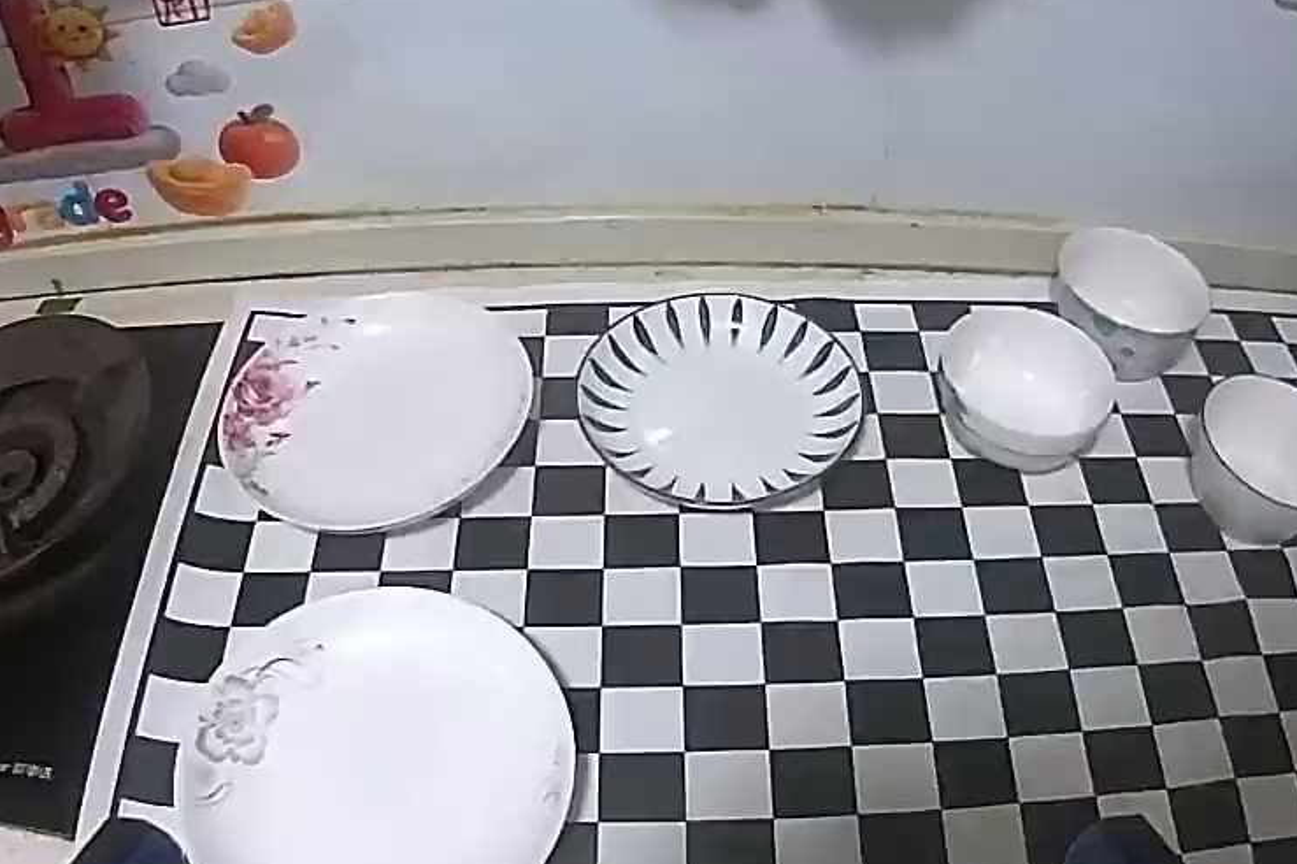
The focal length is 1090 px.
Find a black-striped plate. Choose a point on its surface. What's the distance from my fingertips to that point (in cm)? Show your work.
Where the fingertips would meet: at (633, 791), depth ≈ 13.1 cm
Black-striped plate: at (725, 403), depth ≈ 69.3 cm
Forward = object depth - fingertip depth = 69.3 - 13.1 = 56.2 cm
Right of the fingertips ≈ 5.7 cm
Down from the fingertips ≈ -10.1 cm
Distance = √(forward² + right² + down²) = √(56.2² + 5.7² + (-10.1)²) = 57.4 cm
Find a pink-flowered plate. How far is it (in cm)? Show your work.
Location: (378, 410)
Opposite edges: (219, 434), (534, 394)
Size in pixels = √((534 - 219)² + (434 - 394)²) = 318 px
Physical size ≈ 20.9 cm
Distance from the camera = focal length × physical size / size in pixels = 1090 × 20.9 / 318 = 71.6 cm
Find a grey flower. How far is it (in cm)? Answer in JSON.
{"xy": [237, 717], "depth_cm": 54.3}
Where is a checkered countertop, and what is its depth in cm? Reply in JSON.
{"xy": [876, 720], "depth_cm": 55.5}
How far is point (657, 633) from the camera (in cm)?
59.1
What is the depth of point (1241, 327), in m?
0.733
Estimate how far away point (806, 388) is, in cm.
69.8
